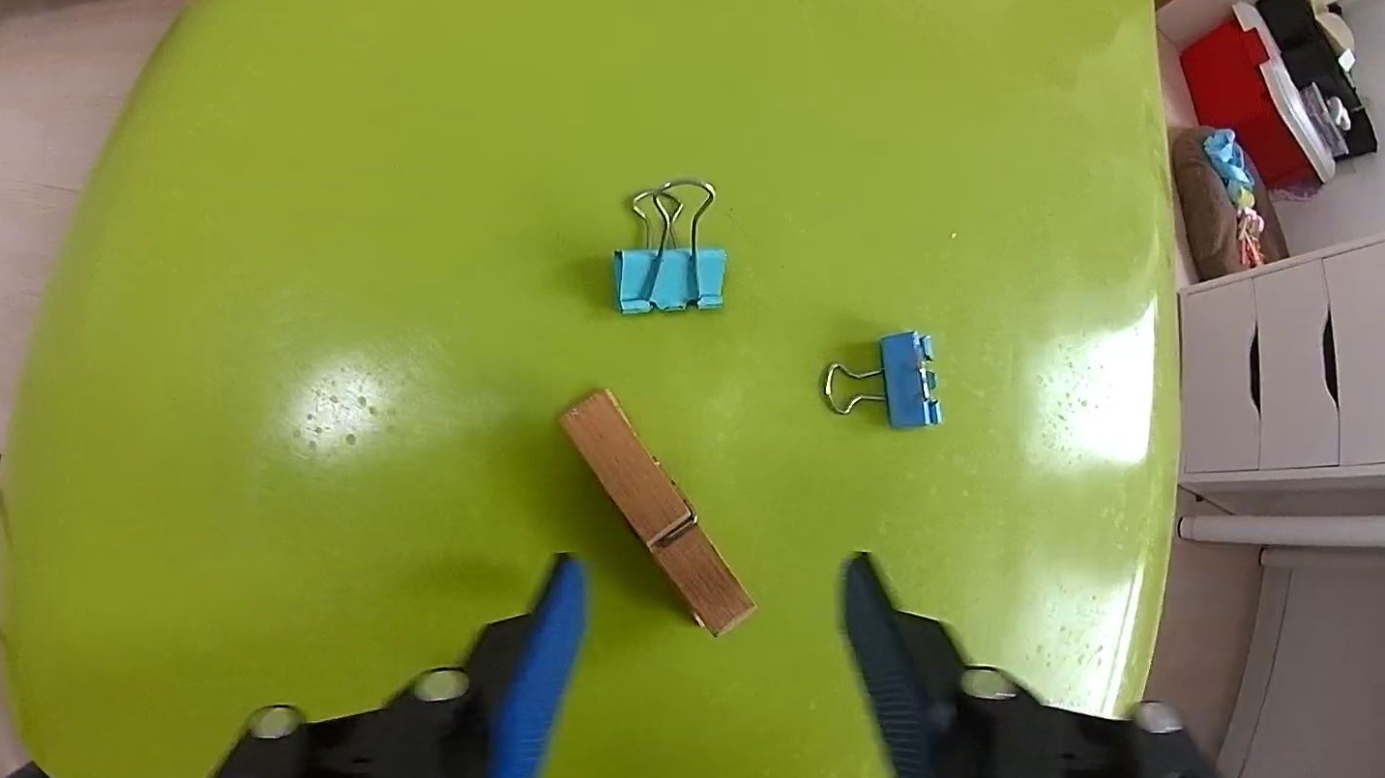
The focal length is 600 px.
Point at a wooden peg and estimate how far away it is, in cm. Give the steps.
Position in the image: (657, 509)
Edge pixels: (579, 401), (736, 626)
Size in pixels = sqrt((736 - 579)^2 + (626 - 401)^2) = 274 px
Real size: about 6.0 cm
Distance = focal length * real size / size in pixels = 600 * 6.0 / 274 = 13.1 cm
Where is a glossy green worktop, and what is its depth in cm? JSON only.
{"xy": [416, 59], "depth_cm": 12.5}
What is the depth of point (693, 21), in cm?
15.0
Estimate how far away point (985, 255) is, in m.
0.174
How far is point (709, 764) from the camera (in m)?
0.134
